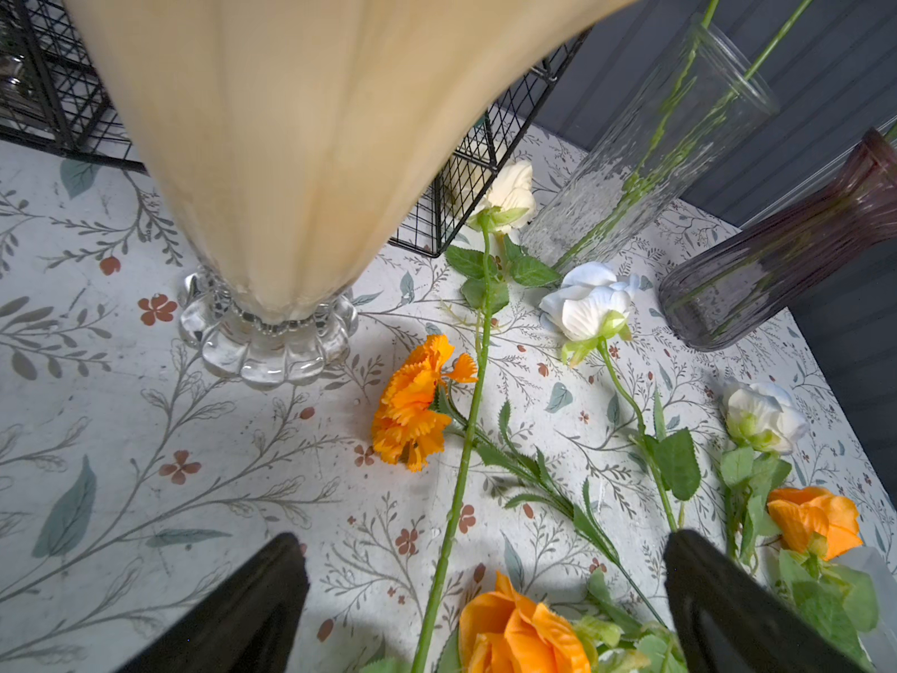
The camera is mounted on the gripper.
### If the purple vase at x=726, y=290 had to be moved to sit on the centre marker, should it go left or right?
Left.

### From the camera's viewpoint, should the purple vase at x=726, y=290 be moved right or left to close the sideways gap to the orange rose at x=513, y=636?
Left.

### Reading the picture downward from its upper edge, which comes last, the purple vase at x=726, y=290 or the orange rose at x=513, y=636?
The orange rose.

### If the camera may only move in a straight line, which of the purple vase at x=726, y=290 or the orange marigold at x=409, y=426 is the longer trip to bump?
The purple vase.

